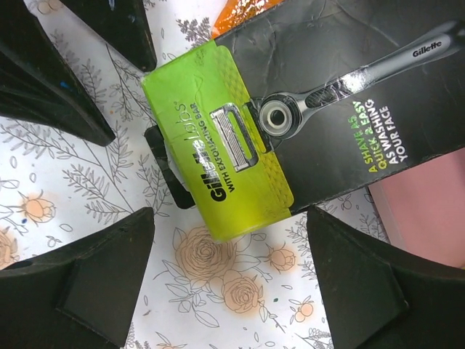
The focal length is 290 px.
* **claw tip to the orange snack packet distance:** 0.14 meters
